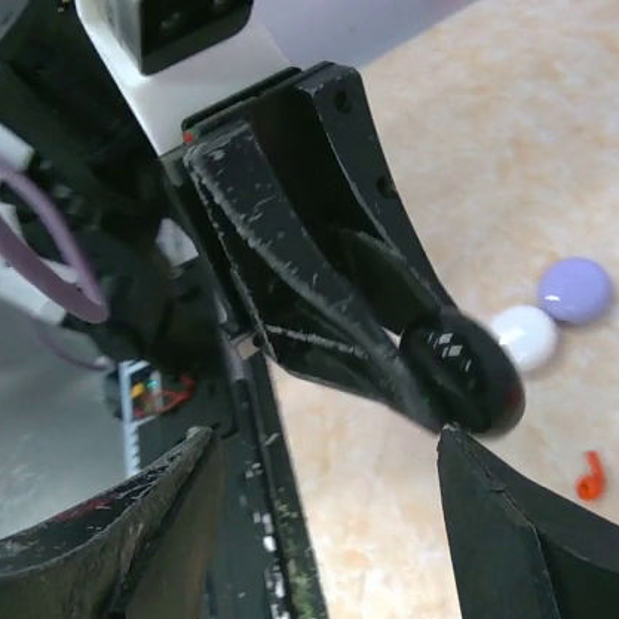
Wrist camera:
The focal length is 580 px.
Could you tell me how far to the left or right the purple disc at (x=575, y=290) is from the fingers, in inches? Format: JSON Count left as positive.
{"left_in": -6.3}

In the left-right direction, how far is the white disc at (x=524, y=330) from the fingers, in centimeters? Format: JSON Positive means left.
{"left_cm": -12.7}

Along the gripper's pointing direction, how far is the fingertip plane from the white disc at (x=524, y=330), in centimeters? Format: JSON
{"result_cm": 19.5}

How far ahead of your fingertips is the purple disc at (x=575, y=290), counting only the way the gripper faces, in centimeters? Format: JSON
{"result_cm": 21.5}

